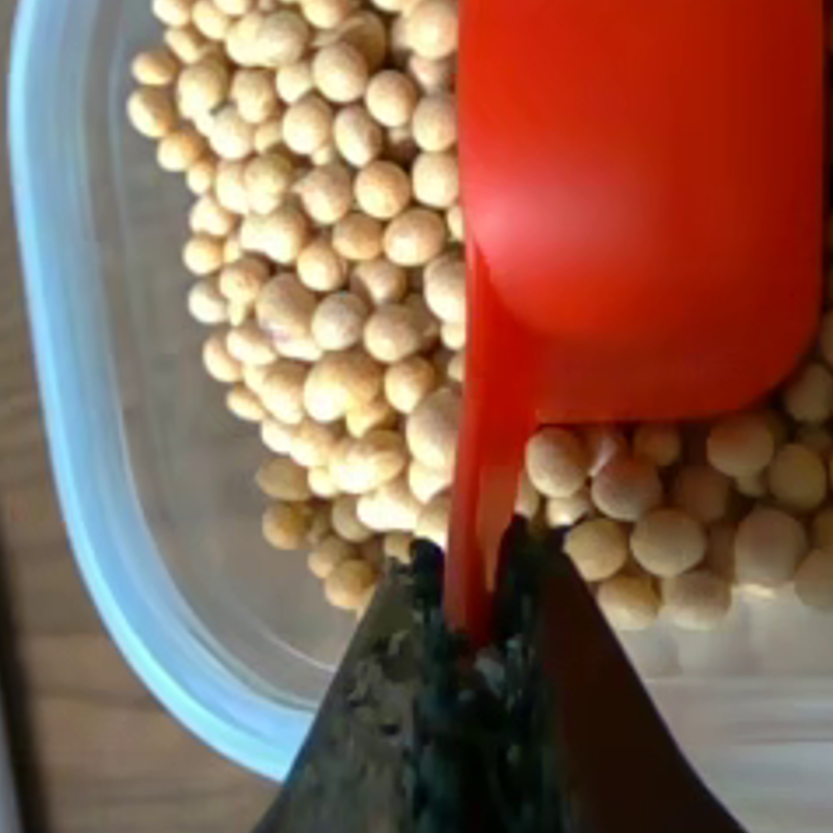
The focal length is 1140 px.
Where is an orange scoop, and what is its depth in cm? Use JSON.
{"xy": [642, 5], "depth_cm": 9.7}
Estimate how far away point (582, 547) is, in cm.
11.4
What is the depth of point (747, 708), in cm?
9.7
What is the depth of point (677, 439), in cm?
11.3
